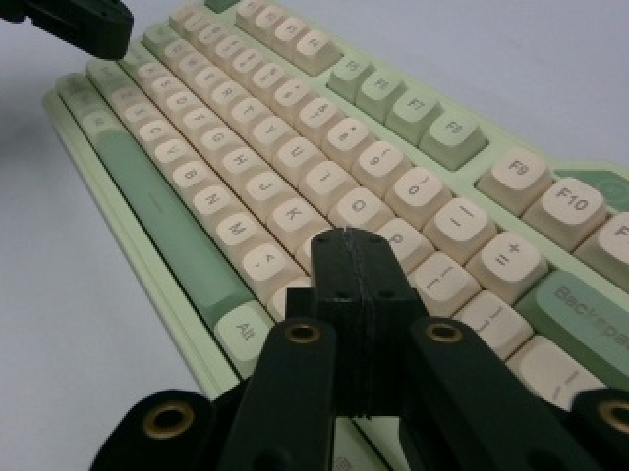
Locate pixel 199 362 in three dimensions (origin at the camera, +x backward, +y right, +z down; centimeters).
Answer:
(-13.5, -3.6, 4.0)

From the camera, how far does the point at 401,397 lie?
0.239 feet

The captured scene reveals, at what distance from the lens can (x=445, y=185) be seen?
0.477ft

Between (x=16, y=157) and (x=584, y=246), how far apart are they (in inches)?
11.26

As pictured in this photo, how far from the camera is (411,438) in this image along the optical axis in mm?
69

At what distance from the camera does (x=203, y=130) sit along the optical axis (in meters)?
0.191

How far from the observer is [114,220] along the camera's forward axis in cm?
17.6

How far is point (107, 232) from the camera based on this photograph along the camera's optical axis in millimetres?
202

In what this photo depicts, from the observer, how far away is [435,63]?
0.240m

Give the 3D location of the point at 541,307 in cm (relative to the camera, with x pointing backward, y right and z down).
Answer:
(-11.8, 6.2, 2.0)

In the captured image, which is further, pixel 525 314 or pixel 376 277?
pixel 525 314

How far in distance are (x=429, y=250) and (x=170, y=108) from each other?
0.461 feet

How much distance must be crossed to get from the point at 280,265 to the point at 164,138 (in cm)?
9.2

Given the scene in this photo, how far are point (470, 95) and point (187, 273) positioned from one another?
0.167m

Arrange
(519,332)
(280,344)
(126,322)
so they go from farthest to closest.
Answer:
(126,322), (519,332), (280,344)

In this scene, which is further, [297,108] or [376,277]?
[297,108]

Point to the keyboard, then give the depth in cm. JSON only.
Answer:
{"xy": [285, 138], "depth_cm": 17.7}

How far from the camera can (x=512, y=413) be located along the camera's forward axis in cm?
5.0
